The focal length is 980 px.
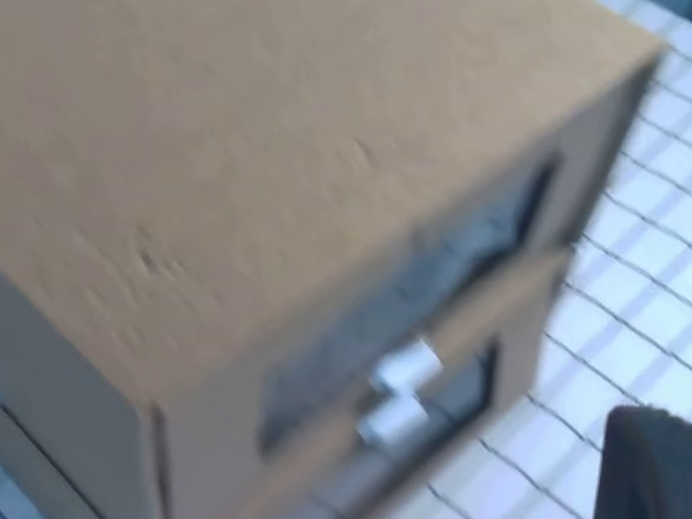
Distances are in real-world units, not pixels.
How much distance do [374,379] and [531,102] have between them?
142mm

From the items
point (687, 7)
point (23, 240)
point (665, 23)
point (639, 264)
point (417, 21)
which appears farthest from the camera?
point (687, 7)

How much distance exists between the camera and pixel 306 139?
0.380m

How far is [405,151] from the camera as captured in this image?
379mm

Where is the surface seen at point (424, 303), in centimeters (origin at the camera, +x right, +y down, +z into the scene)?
(3.5, 1.9, 43.6)

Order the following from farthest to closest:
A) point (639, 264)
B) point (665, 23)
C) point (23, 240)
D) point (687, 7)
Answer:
1. point (687, 7)
2. point (665, 23)
3. point (639, 264)
4. point (23, 240)

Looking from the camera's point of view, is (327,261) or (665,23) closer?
(327,261)

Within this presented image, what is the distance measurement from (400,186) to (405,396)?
0.441 feet

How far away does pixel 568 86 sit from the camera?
0.406 m

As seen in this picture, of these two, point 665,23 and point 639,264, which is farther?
point 665,23

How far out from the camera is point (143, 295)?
331 mm

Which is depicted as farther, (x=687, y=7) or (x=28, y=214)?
(x=687, y=7)

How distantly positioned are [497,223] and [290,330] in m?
0.130

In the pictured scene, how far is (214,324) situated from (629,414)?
0.745ft

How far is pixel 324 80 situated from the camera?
1.319 ft

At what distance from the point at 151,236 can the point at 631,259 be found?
453 mm

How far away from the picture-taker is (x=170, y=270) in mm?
338

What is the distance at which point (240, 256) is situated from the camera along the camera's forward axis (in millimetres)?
343

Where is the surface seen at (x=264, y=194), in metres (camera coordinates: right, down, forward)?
(-0.030, -0.024, 0.362)

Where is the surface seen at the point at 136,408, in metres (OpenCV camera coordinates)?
(-0.066, 0.047, 0.309)

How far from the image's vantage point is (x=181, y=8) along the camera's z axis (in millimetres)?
428

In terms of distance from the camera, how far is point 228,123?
1.261 feet
